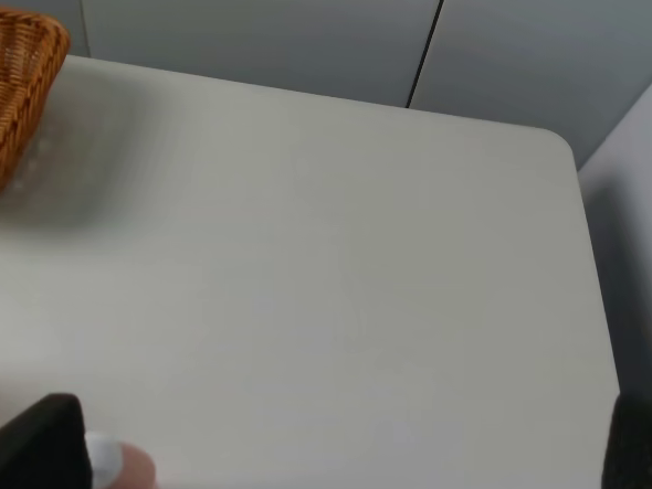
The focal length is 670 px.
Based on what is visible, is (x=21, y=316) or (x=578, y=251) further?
(x=578, y=251)

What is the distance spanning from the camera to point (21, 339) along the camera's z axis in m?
0.485

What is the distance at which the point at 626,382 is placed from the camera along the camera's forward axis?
0.663m

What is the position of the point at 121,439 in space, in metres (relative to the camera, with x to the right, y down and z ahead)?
(-0.138, 0.132, 0.458)

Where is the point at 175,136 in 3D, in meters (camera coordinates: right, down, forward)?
(-0.136, -0.098, 0.608)

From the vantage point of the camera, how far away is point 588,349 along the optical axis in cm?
56.4

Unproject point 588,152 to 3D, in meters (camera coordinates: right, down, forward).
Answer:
(0.306, -0.107, 0.790)

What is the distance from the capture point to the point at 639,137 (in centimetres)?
70.1

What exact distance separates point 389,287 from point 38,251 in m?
0.280

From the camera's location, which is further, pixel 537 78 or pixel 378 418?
pixel 537 78

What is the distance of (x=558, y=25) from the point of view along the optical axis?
2.176 ft

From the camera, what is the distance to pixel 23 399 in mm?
462

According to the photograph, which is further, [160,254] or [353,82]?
[353,82]

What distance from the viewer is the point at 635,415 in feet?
0.380

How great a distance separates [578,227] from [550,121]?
0.578 feet

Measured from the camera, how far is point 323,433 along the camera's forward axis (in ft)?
1.593

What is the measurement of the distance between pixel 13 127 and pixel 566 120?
56.1 centimetres

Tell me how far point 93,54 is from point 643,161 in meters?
0.612

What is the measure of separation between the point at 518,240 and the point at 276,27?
333 millimetres

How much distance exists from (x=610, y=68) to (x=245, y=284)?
1.443 ft

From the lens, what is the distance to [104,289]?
51.6 centimetres
